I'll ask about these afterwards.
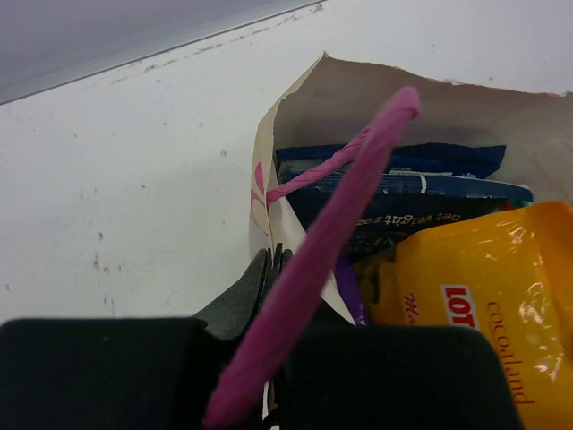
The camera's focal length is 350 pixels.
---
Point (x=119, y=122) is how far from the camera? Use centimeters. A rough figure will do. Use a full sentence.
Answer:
Measured from the camera, point (x=119, y=122) is 42 centimetres away.
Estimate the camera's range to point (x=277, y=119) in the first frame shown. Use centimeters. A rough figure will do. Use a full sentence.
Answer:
As far as I can tell, point (x=277, y=119) in the first frame shown is 18 centimetres from the camera.
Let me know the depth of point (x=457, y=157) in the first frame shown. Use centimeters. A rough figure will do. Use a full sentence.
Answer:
Point (x=457, y=157) in the first frame shown is at a depth of 21 centimetres.
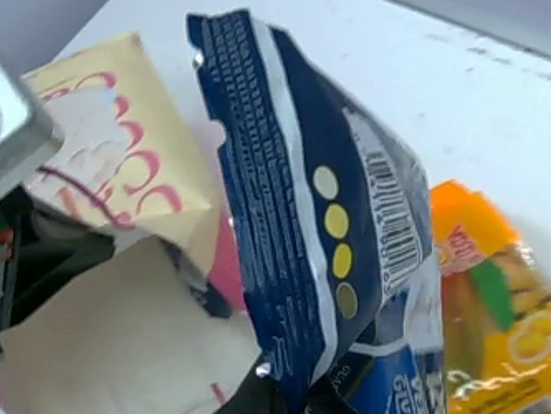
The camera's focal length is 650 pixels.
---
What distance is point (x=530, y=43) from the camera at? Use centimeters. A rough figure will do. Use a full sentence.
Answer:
The camera depth at point (x=530, y=43) is 57 centimetres.
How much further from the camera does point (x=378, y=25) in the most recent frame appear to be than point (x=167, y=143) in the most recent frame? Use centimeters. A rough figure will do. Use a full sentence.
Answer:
Behind point (x=167, y=143) in the most recent frame, at a greater camera distance, sits point (x=378, y=25) in the most recent frame, by 18 centimetres.
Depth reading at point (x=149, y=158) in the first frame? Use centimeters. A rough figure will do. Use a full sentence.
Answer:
The range from the camera to point (x=149, y=158) in the first frame is 40 centimetres.
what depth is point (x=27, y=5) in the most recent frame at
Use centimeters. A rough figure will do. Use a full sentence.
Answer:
Looking through the camera, point (x=27, y=5) in the most recent frame is about 76 centimetres away.
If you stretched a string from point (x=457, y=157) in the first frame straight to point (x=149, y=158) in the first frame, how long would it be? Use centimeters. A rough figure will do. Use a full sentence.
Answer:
The straight-line distance between point (x=457, y=157) in the first frame and point (x=149, y=158) in the first frame is 33 centimetres.
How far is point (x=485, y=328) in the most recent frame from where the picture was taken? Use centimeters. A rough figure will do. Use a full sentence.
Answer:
As far as I can tell, point (x=485, y=328) in the most recent frame is 38 centimetres from the camera.
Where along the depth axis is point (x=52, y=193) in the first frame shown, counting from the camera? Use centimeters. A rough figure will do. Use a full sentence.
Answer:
From the lens, point (x=52, y=193) in the first frame shown is about 39 centimetres away.
